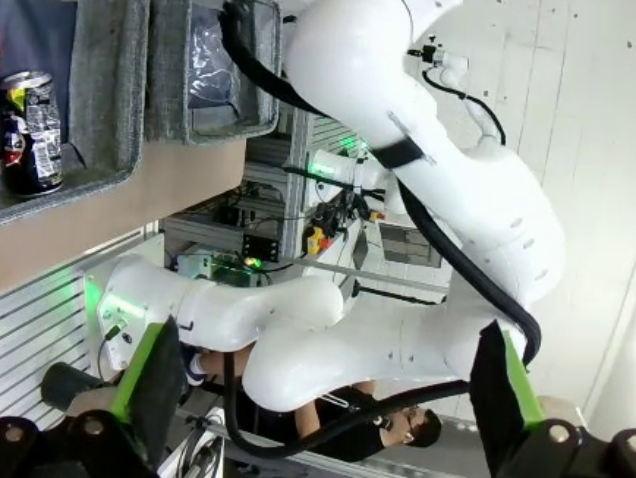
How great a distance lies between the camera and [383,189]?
1.927 metres

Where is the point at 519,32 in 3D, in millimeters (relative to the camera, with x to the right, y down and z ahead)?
(1330, -1326, 3136)

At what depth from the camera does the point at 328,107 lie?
1.378ft

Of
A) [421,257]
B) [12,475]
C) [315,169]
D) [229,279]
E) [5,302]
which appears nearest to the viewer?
[12,475]

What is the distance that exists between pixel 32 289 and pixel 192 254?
6.280 feet

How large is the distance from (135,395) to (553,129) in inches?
142.41

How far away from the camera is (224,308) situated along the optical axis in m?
0.848

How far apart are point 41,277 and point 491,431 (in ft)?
2.507

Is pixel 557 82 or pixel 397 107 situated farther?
pixel 557 82

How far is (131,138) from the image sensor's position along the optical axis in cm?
54.0

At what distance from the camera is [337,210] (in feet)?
7.364

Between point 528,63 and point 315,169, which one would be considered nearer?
point 315,169

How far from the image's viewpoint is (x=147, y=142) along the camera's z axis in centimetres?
68.6

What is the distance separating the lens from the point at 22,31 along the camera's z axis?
42.3 cm

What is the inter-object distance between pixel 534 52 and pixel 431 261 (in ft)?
5.085

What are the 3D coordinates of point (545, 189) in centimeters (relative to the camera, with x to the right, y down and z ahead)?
(155.3, -31.6, 339.8)

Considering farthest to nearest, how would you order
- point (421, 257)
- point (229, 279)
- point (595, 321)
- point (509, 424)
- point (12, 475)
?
point (595, 321) > point (421, 257) > point (229, 279) > point (509, 424) > point (12, 475)

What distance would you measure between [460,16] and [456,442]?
3241 millimetres

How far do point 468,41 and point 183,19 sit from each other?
10.183ft

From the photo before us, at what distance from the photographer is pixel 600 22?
115.05 inches

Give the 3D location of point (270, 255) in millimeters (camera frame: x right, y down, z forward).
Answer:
(-182, 66, 2043)

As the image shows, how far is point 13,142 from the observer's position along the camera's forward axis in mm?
422

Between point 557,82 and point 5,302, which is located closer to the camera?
point 5,302
